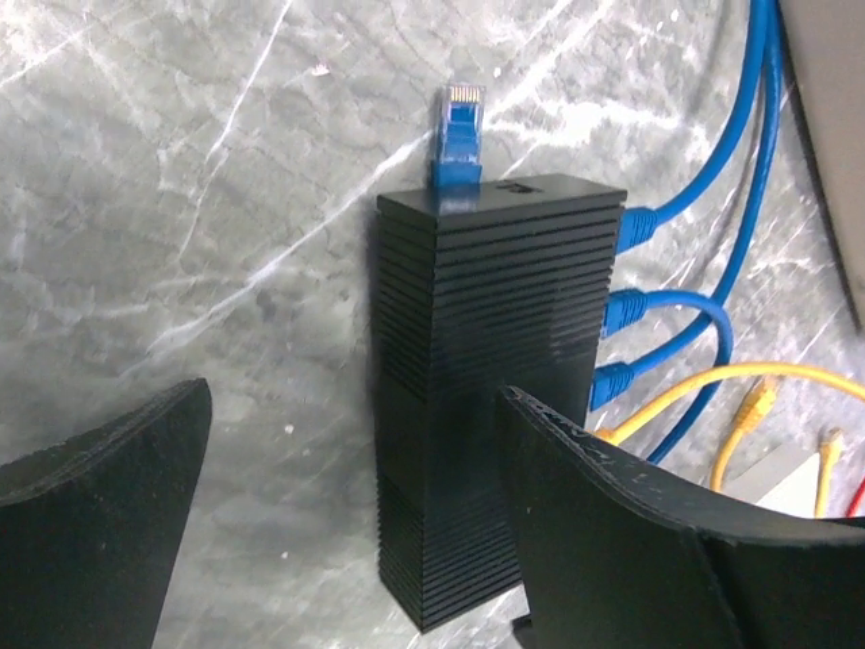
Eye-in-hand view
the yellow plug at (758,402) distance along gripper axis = 4.3 inches
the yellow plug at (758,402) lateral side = right
